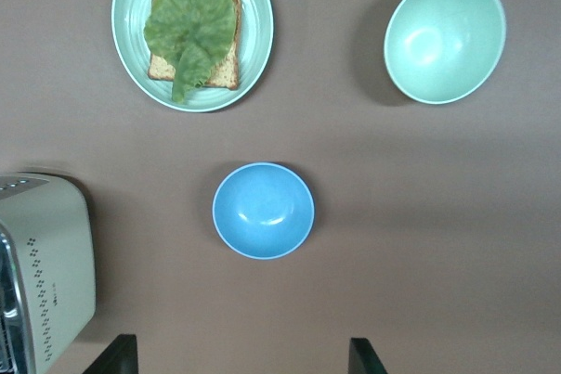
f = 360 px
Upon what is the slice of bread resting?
A light green plate.
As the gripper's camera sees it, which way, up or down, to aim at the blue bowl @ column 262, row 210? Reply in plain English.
Up, in the image.
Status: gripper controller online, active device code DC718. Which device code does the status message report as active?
DC718
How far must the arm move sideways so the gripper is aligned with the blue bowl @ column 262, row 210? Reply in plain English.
3 mm right.
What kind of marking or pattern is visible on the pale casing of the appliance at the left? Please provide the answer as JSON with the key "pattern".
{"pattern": "rows of small dark dots or perforations"}
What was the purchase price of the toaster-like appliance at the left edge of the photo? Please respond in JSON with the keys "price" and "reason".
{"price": null, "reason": "The price cannot be determined from the photo."}
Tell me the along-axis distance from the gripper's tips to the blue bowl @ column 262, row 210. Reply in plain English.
363 mm forward.
